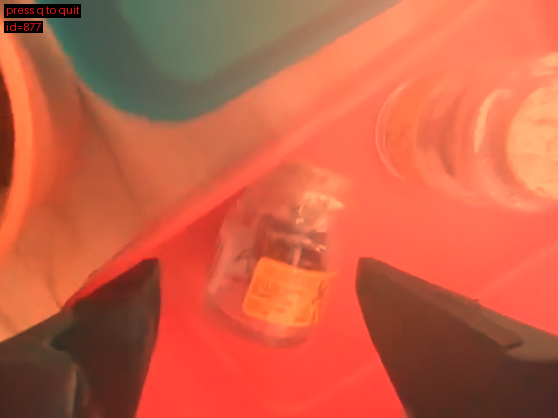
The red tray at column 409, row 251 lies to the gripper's right.
